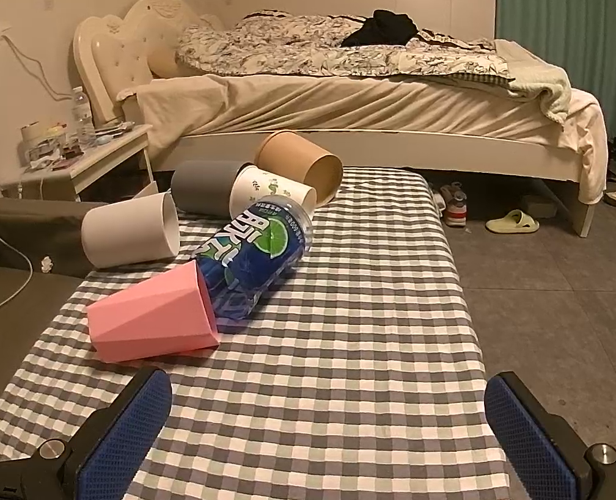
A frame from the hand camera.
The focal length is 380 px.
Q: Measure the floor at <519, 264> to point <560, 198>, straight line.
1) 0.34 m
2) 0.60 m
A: 2
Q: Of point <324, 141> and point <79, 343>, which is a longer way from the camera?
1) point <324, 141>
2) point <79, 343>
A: 1
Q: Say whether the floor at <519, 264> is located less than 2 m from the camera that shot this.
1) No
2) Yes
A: 2
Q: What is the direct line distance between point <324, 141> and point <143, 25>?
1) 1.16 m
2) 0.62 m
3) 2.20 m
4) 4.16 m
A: 1
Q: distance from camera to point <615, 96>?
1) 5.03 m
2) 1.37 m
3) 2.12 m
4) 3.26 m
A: 3
